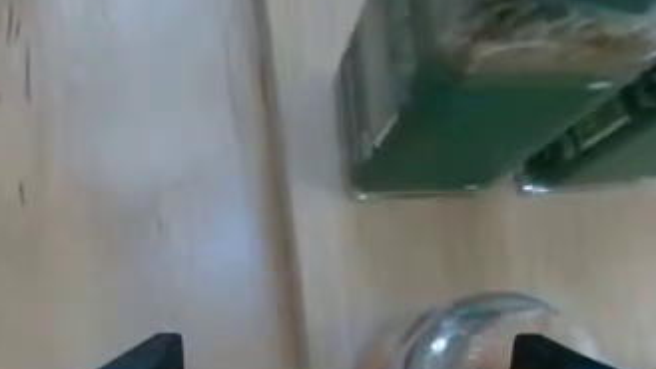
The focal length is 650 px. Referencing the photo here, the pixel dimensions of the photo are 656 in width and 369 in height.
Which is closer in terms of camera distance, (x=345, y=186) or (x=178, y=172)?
(x=345, y=186)

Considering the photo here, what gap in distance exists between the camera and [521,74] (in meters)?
0.114

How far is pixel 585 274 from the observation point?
188 mm

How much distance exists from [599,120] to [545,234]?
4.8 centimetres

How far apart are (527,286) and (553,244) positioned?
0.050ft

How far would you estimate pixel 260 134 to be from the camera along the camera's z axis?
23.0 cm

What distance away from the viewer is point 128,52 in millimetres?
230

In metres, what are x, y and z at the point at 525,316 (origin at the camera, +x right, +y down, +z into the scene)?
(0.040, 0.027, 0.133)

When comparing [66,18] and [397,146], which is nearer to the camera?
[397,146]

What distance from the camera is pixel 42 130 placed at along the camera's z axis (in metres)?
0.215

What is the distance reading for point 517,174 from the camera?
190mm

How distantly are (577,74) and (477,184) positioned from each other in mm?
65

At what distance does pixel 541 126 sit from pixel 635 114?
0.070ft

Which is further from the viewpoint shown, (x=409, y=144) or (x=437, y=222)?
(x=437, y=222)

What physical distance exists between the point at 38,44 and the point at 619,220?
19.8cm

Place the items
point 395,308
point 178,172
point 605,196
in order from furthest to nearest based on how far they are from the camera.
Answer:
point 178,172 → point 605,196 → point 395,308

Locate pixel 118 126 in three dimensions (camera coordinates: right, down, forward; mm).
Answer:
(-72, -20, 220)

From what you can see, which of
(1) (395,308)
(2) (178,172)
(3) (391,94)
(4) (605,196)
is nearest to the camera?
(3) (391,94)

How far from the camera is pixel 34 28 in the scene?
0.740ft

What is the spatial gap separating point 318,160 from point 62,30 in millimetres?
111

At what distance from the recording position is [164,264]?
20.9 centimetres

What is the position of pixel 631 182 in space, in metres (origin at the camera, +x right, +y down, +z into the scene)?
(0.088, 0.000, 0.195)

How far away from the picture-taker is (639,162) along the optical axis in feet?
0.571
